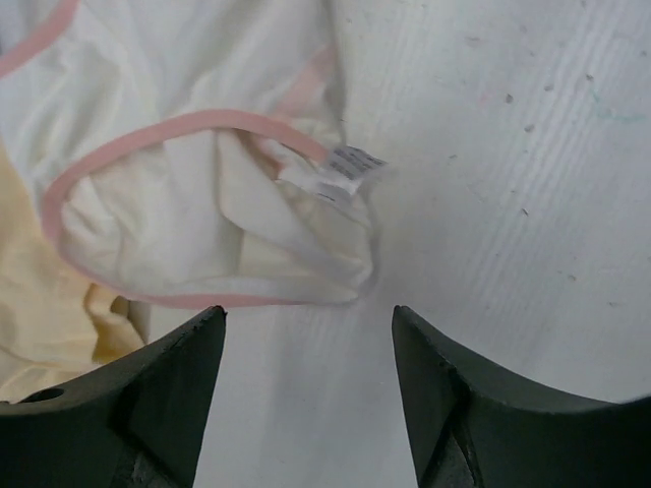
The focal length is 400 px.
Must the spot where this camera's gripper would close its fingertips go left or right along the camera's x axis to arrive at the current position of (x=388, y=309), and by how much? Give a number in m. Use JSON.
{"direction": "right", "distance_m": 0.035}

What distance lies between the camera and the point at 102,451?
6.5 cm

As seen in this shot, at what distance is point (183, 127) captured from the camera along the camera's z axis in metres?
0.18

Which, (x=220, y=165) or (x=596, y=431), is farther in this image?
(x=220, y=165)

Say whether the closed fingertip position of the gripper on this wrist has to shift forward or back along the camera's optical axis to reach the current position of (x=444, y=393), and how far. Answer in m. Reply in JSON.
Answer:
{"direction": "back", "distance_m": 0.062}

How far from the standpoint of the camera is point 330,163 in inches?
6.98

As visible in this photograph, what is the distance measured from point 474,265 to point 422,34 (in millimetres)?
105

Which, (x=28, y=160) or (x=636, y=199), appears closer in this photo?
(x=636, y=199)

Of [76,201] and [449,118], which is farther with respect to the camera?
[76,201]

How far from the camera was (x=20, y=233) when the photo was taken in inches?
8.29

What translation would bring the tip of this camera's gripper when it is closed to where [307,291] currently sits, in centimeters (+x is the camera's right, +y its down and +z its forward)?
(-0.4, -0.3, 4.6)

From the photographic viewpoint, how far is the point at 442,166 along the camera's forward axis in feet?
0.58

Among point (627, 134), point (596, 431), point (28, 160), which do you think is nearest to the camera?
point (596, 431)

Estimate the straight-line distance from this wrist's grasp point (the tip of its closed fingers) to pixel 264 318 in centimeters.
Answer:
6.8

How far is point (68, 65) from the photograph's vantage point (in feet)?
0.64

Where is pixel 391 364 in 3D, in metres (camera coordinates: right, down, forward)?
(0.029, 0.059, 0.198)

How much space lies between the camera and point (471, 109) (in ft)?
0.56

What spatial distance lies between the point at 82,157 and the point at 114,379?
0.532ft

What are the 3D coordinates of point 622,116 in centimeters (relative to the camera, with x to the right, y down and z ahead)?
(11.9, -5.4, 16.0)

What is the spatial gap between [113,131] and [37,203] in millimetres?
53

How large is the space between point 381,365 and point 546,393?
13.2 cm

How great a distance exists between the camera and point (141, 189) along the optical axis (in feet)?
0.66

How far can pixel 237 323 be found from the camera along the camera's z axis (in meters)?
0.21

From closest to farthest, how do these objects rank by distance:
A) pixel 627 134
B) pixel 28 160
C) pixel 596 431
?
pixel 596 431 → pixel 627 134 → pixel 28 160

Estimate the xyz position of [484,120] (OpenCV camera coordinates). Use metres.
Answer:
(0.066, -0.055, 0.171)

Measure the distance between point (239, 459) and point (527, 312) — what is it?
0.17 meters

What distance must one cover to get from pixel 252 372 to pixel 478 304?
123mm
